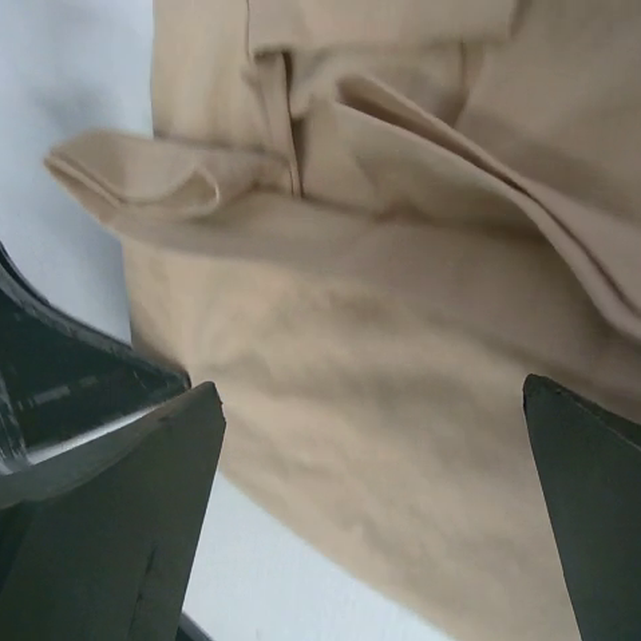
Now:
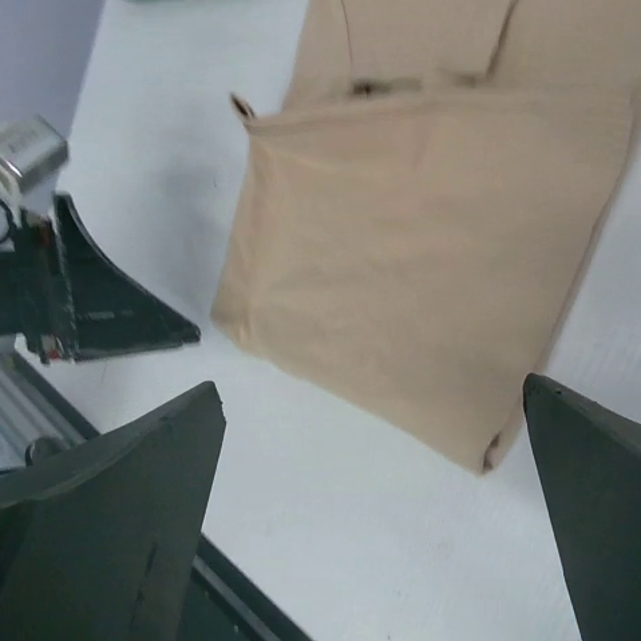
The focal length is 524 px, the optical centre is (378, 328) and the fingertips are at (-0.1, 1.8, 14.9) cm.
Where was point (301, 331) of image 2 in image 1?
[255, 451]
